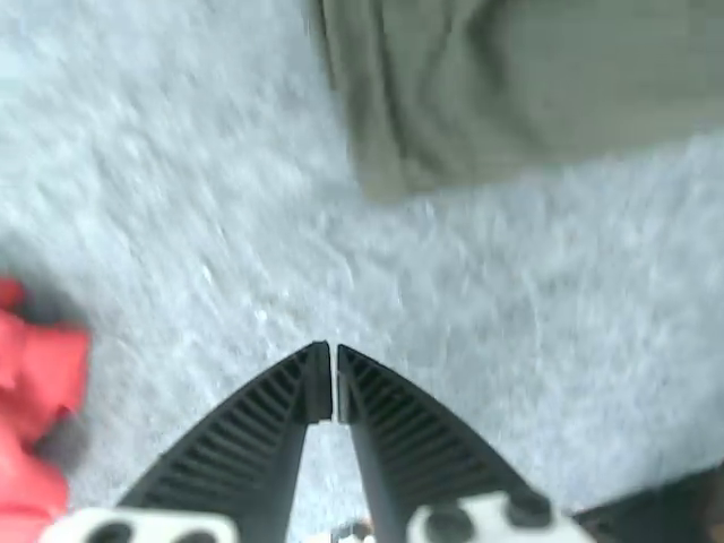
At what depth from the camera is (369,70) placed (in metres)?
0.19

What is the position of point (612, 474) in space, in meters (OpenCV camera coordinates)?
(0.126, 0.101, 0.255)

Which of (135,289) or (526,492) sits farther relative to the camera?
(135,289)

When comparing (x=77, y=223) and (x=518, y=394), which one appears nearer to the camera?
(x=77, y=223)

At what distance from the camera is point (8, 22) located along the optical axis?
18.1cm

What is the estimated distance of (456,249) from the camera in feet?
0.69

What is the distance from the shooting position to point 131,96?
0.622 feet

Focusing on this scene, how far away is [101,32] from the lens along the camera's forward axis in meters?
0.18

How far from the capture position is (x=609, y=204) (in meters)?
0.20

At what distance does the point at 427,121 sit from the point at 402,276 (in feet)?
0.21

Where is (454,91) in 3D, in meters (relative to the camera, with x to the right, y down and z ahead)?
(0.035, -0.067, 0.190)

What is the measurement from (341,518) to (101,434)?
0.12m

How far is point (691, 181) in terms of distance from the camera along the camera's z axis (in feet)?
0.66

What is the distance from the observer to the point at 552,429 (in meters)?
0.24

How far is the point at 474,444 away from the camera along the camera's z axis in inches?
3.73

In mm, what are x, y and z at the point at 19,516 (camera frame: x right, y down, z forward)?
(-152, 109, 226)

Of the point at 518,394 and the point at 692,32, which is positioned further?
the point at 518,394

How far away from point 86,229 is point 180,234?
37 mm

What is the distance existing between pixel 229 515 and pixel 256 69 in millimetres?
156

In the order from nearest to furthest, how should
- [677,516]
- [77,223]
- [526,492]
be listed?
[526,492]
[77,223]
[677,516]

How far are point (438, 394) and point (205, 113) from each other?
6.13 inches

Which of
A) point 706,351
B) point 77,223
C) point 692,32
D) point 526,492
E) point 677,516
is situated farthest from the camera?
point 677,516

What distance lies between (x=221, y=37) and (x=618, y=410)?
233mm
